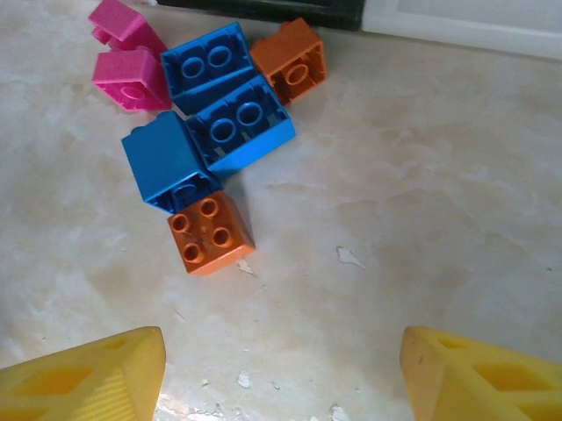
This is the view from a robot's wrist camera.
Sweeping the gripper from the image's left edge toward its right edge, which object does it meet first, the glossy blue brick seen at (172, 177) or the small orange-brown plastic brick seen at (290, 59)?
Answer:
The glossy blue brick.
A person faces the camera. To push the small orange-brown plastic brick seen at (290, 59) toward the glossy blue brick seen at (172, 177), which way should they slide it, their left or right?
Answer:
Right.
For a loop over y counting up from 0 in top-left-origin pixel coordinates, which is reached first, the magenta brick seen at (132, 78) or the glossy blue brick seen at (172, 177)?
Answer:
The magenta brick.
